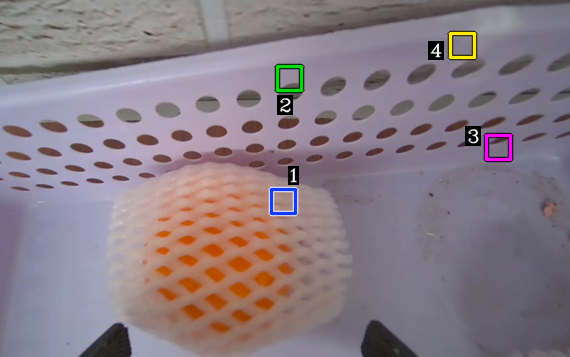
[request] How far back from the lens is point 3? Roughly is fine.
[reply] about 15cm
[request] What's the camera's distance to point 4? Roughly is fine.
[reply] about 10cm
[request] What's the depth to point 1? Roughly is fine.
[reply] about 11cm
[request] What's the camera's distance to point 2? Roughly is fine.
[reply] about 10cm
